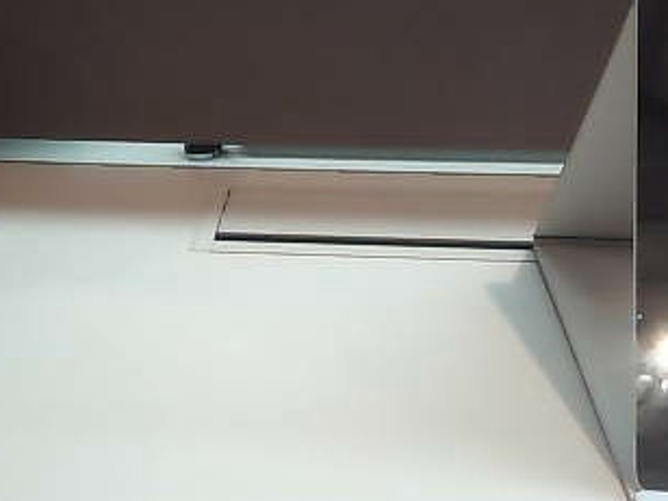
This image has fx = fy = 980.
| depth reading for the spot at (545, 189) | 69 centimetres |
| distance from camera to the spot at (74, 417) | 42 centimetres |
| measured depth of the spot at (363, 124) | 72 centimetres |
